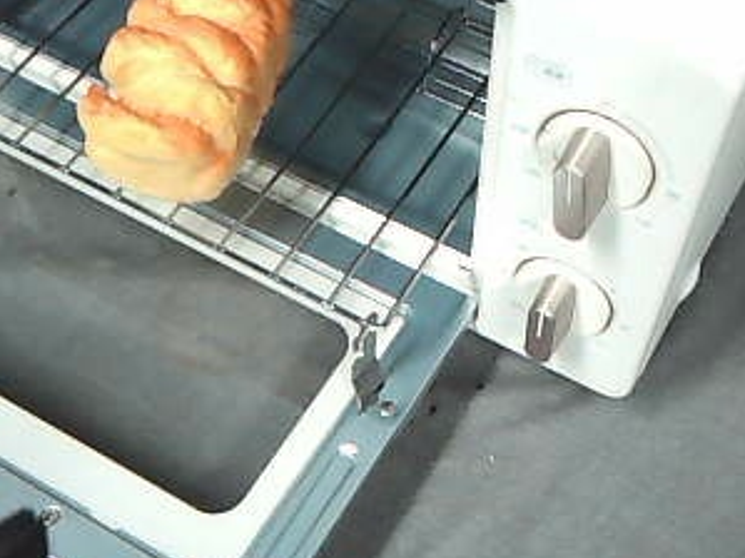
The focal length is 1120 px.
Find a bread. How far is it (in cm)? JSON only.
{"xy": [193, 63], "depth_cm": 38.7}
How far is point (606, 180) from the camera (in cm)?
32.2
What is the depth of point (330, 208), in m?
0.45
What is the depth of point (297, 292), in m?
0.45
